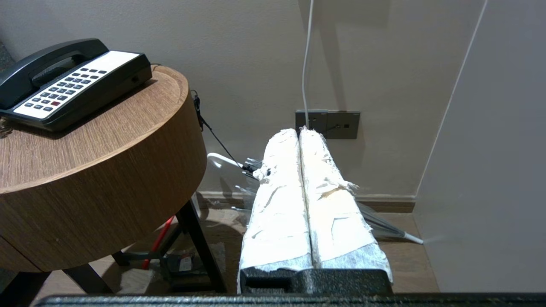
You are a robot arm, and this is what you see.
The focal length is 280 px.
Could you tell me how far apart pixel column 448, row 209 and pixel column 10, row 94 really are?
I get 92.3 centimeters.
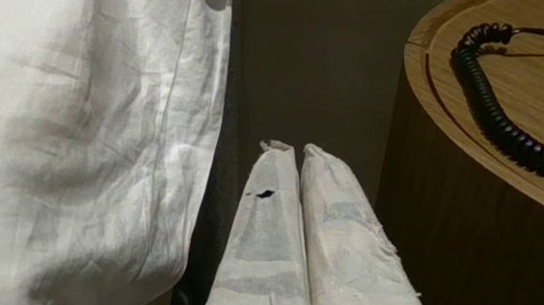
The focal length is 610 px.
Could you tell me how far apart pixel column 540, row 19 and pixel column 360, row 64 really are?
I get 25.8 centimeters.
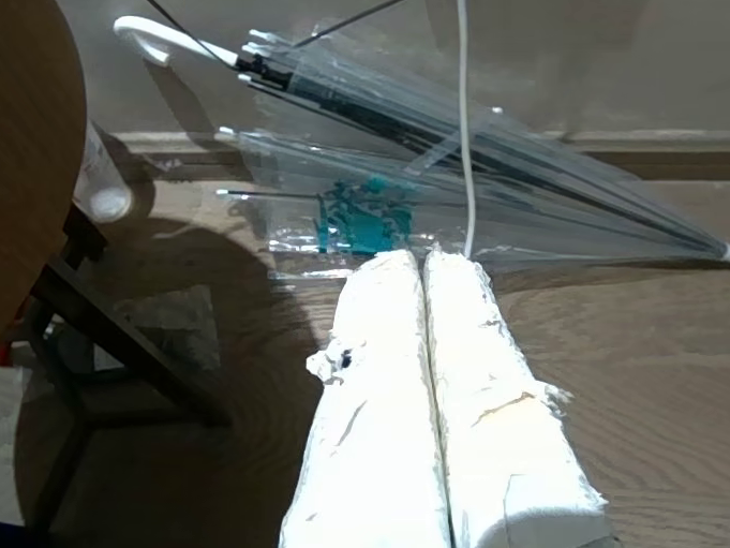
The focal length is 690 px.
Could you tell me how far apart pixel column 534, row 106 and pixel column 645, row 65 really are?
I get 11.7 centimeters.
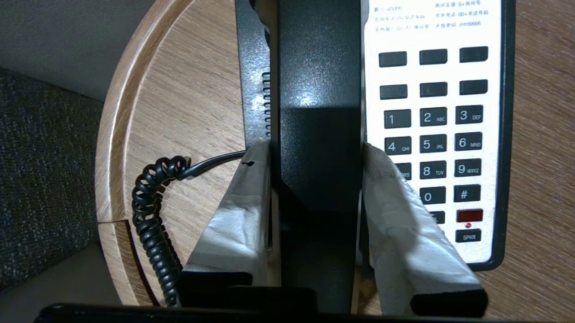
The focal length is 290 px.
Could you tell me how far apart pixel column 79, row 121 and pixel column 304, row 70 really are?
I get 52.2 centimeters.
